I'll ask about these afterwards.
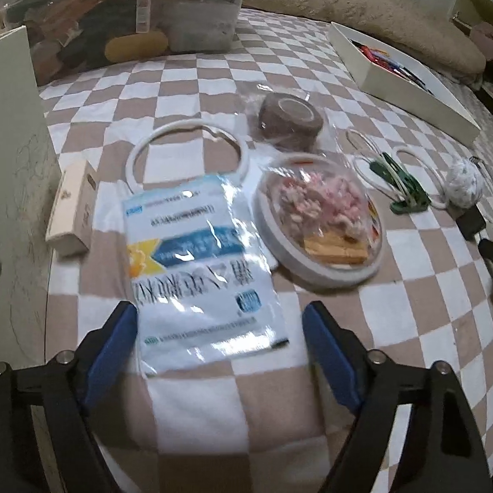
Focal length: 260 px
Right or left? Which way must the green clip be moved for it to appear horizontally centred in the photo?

left

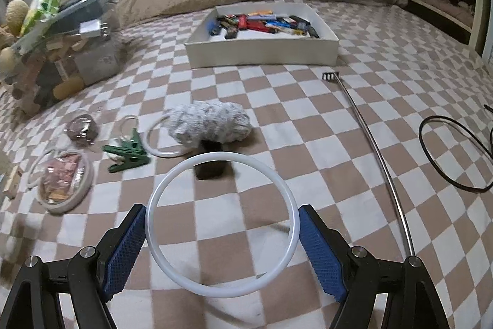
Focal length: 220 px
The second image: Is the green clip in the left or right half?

left

